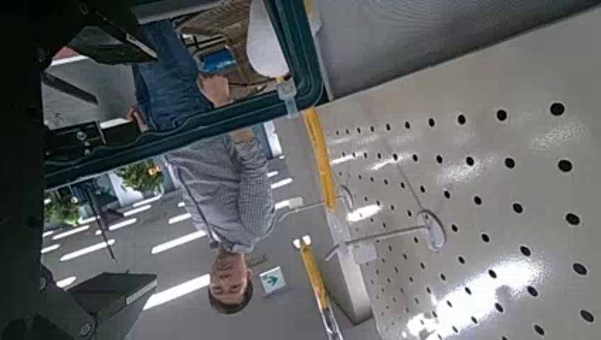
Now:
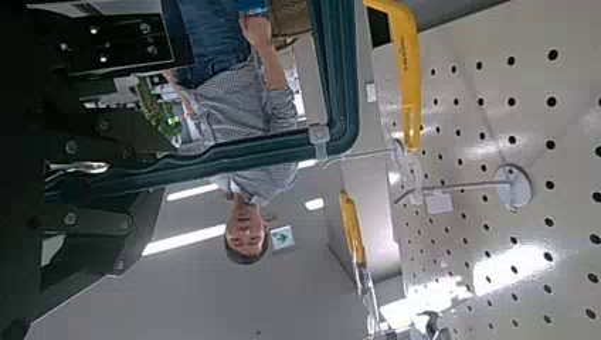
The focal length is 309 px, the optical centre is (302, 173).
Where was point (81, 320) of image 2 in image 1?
out of view
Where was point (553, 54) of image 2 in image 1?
[431, 121]
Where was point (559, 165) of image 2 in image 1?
[456, 211]
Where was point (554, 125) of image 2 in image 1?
[445, 177]
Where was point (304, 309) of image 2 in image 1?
out of view
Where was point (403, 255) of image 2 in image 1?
[370, 294]
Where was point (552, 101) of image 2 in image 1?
[439, 159]
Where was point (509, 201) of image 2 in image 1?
[431, 243]
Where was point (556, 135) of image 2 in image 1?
[448, 186]
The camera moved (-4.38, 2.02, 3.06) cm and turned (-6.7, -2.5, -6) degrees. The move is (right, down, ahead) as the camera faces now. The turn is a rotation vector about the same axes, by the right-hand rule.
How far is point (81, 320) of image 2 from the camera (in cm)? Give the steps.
In image 1: out of view, so can't triangulate
Depth ≈ 296.2 cm
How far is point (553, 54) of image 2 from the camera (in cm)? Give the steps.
In image 1: (431, 121)
Lens distortion: small
Without the rotation = (431, 121) rotated by (6.7, 2.5, 6) degrees = (458, 97)
Shift in x = 458 - 553 = -95 px
Pixels from centre = 458 - 302 = 156 px
Depth = (focal length × move right - pixels from centre × move ahead) / shift = (309 × (-4.38) - 156 × 3.06) / (-95) = (-1353.42 - 477.36) / (-95) = -1830.78 / (-95) = 19.3 cm
